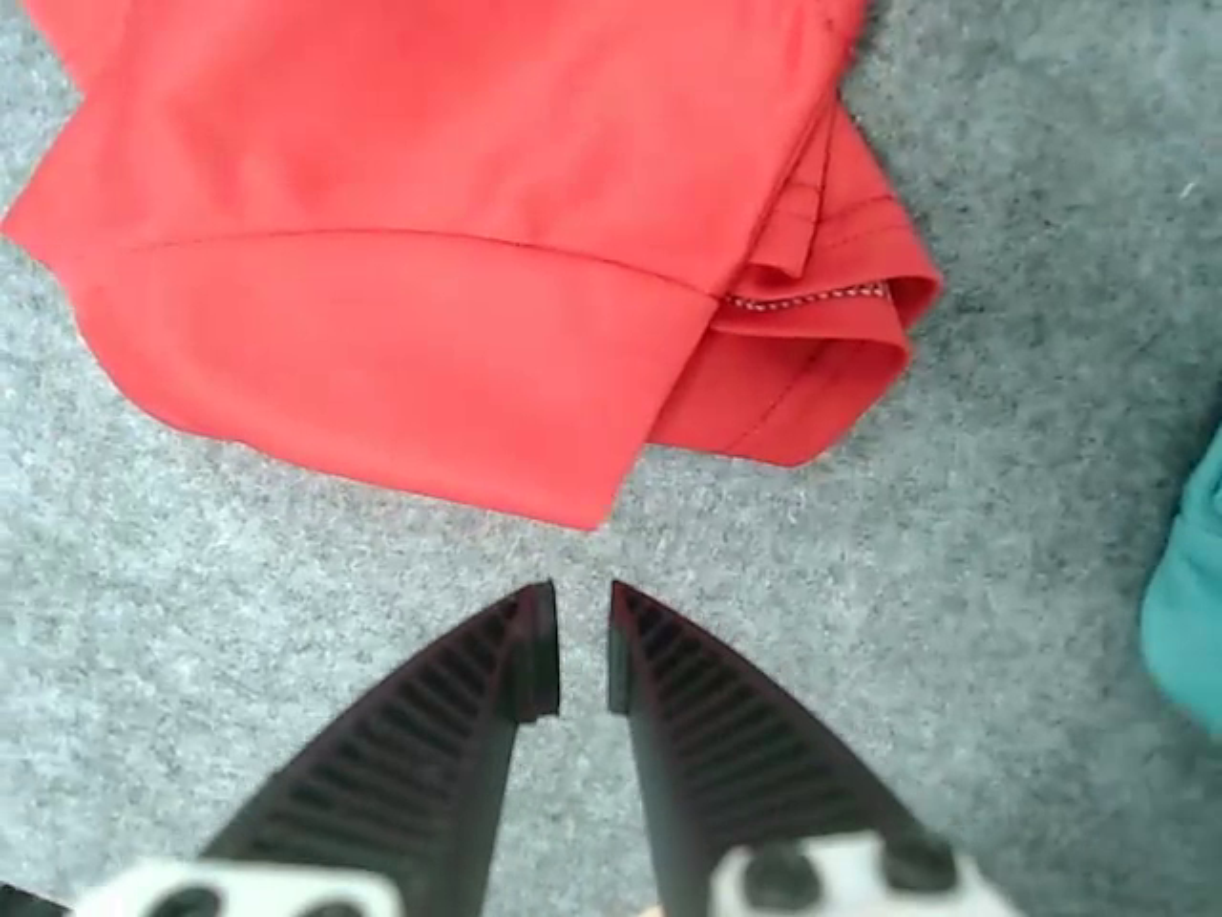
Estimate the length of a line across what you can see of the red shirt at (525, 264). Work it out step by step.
True size ≈ 17.9 cm
Edge pixels: (46, 264), (930, 264)
Size in the image = 930 − 46 = 884 px
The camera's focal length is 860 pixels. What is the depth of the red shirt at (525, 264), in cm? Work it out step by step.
Distance from the camera = focal length × true size / size in the image = 860 × 17.9 / 884 = 17.4 cm
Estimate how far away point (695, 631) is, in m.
0.120
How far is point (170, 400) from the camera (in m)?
0.181
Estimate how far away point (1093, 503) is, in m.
0.202
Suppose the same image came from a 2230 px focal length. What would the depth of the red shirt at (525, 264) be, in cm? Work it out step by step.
Distance from the camera = focal length × true size / size in the image = 2230 × 17.9 / 884 = 45.2 cm
